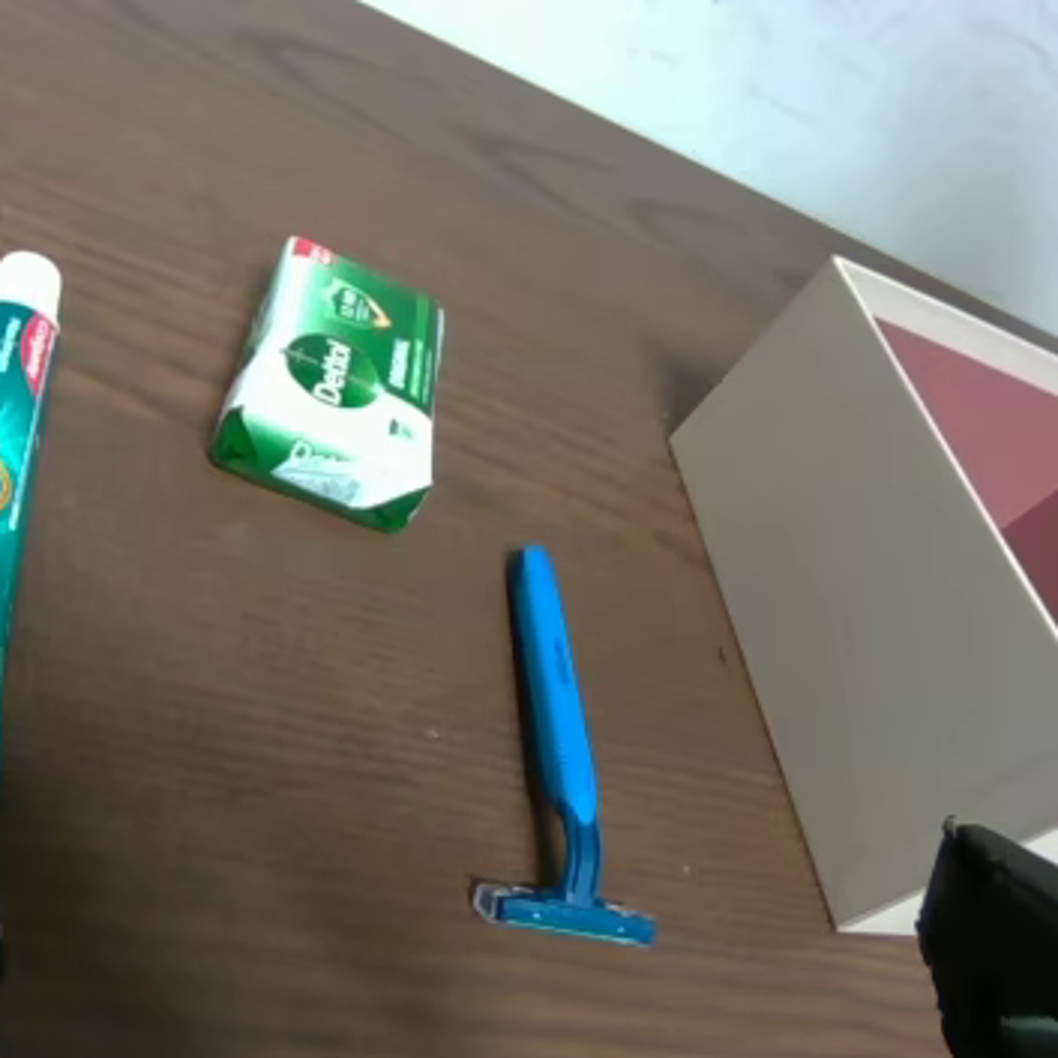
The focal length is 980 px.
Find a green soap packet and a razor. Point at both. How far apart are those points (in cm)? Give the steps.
Green soap packet: pixel (325, 433), depth: about 25.4 cm
Razor: pixel (564, 909), depth: about 21.6 cm
Offset in the image plane: about 12.4 cm
Depth offset = 25.4 - 21.6 = 3.8 cm
Total distance = sqrt(offset in the image plane^2 + depth offset^2) = sqrt(12.4^2 + 3.8^2) = 13.0 cm
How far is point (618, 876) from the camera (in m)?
0.24
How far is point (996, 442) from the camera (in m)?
0.40
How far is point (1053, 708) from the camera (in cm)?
21.9
